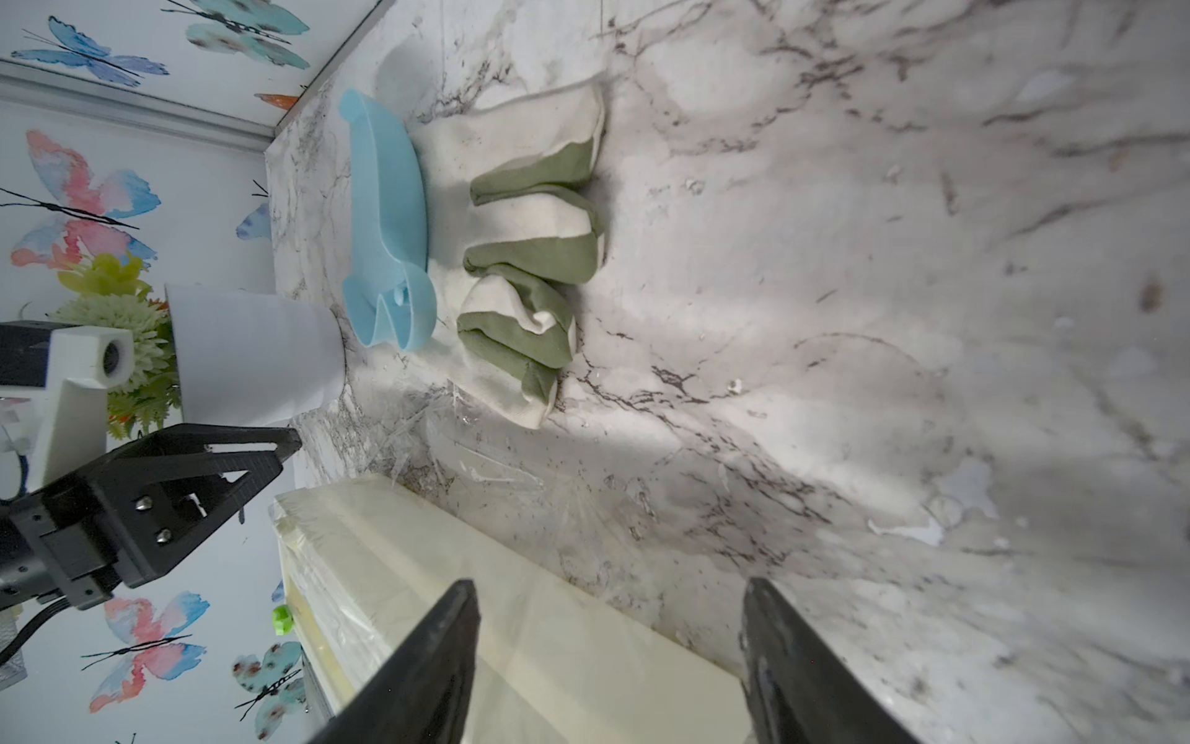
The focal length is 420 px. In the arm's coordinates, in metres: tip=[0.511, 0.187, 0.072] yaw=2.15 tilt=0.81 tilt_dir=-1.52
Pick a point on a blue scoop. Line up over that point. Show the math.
Blue scoop: pixel (390, 225)
Where the gripper would land: (724, 517)
Offset right in the image ≈ -0.174 m
Offset up in the image ≈ 0.109 m
Image right, in the arm's axes = (cos(yaw), sin(yaw)) = (cos(2.15), sin(2.15)) = (-0.547, 0.837)
Image up, in the arm's axes = (-sin(yaw), cos(yaw)) = (-0.837, -0.547)
Move = offset right × image right + offset up × image up = -0.174 × (-0.547, 0.837) + 0.109 × (-0.837, -0.547) = (0.004, -0.205) m
Target = tip + move = (0.511, 0.187) + (0.004, -0.205) = (0.515, -0.018) m
Length of the move = √(0.004² + (-0.205)²) = 0.205 m
Already lined up (within 0.02 m)? 0.205 ≥ 0.02, so no
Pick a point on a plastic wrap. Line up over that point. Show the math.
Plastic wrap: pixel (374, 522)
Where the gripper would land: (724, 517)
Offset right in the image ≈ -0.216 m
Offset up in the image ≈ -0.057 m
Image right, in the arm's axes = (cos(yaw), sin(yaw)) = (cos(2.15), sin(2.15)) = (-0.547, 0.837)
Image up, in the arm's axes = (-sin(yaw), cos(yaw)) = (-0.837, -0.547)
Move = offset right × image right + offset up × image up = -0.216 × (-0.547, 0.837) + (-0.057) × (-0.837, -0.547) = (0.166, -0.150) m
Target = tip + move = (0.511, 0.187) + (0.166, -0.150) = (0.677, 0.037) m
Length of the move = √(0.166² + (-0.150)²) = 0.224 m
Already lined up (within 0.02 m)? 0.224 ≥ 0.02, so no
